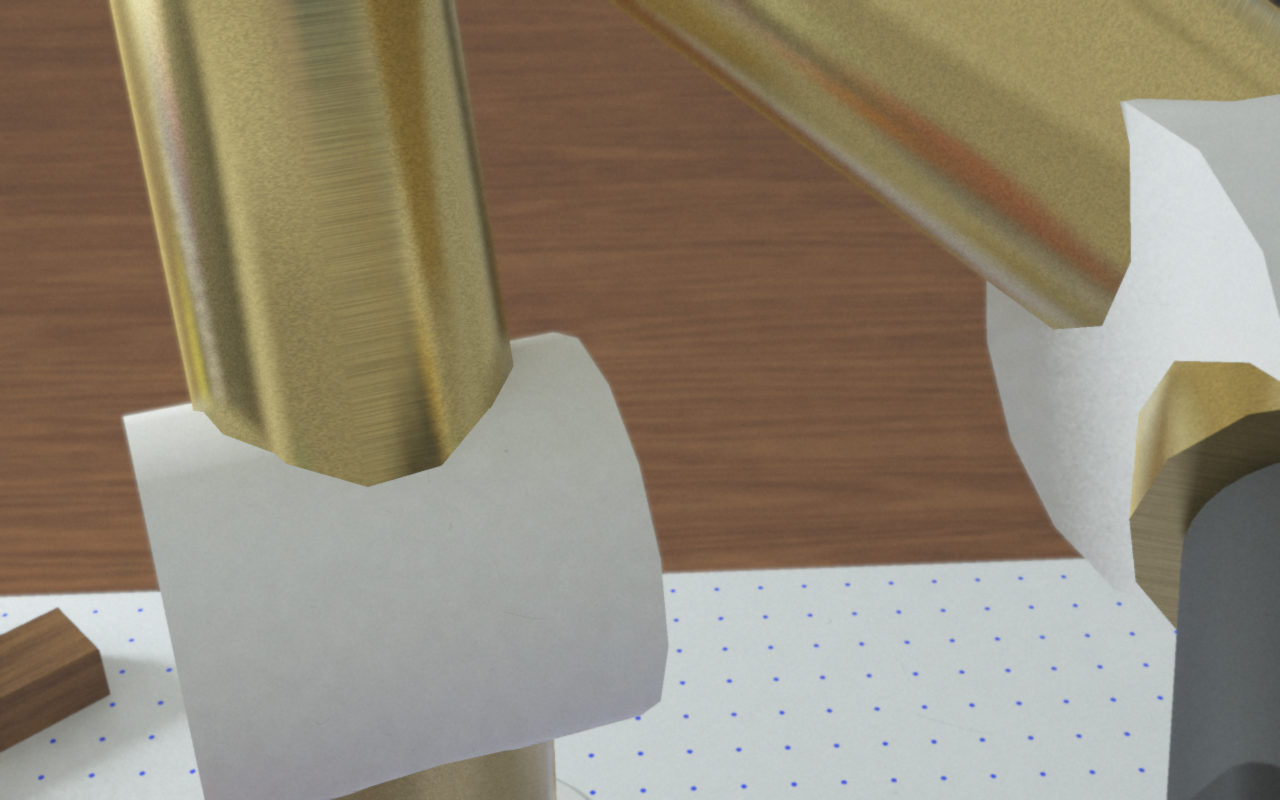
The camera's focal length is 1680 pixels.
Comparing point <850, 195> and point <474, 768>, the smaller distance from the camera belongs to point <474, 768>.
Comparing point <411, 765> and point <998, 476>, the smaller distance from the camera belongs to point <411, 765>.
Comparing point <867, 105> and point <501, 776>, the smaller distance from the camera belongs to point <867, 105>.
Point <448, 769> appears at a camera distance of 0.42 m.
